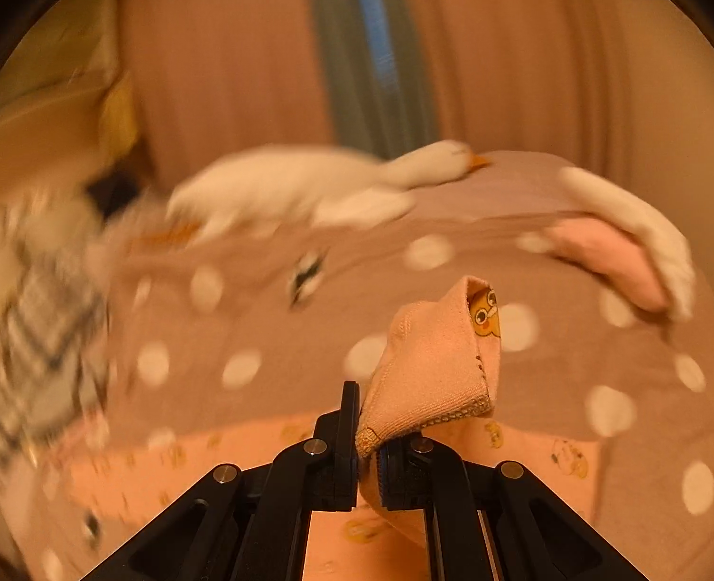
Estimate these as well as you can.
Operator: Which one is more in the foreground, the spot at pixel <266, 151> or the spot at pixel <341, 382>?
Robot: the spot at pixel <341, 382>
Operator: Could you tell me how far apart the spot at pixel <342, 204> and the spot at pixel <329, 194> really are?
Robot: 4.6 centimeters
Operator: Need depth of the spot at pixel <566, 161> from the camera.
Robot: 74.9 centimeters
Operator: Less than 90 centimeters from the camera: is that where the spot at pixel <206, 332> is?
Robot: yes
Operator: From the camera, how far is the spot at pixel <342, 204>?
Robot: 56.9 centimeters
